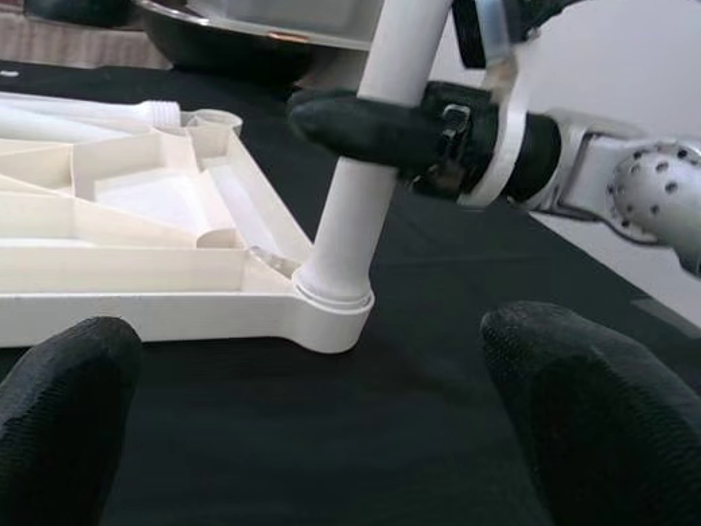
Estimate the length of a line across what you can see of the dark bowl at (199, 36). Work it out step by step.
Physical size ≈ 25.6 cm
Opposite edges: (141, 12), (298, 79)
Size in the image = √((298 − 141)² + (79 − 12)²) = 171 px
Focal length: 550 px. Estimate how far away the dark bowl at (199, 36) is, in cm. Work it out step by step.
Distance = focal length × physical size ÷ size in the image = 550 × 25.6 ÷ 171 = 82.3 cm
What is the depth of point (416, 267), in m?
0.459
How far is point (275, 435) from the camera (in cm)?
27.6
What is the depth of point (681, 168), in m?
0.245
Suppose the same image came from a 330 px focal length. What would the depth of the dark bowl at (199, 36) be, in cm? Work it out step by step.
Distance = focal length × physical size ÷ size in the image = 330 × 25.6 ÷ 171 = 49.4 cm
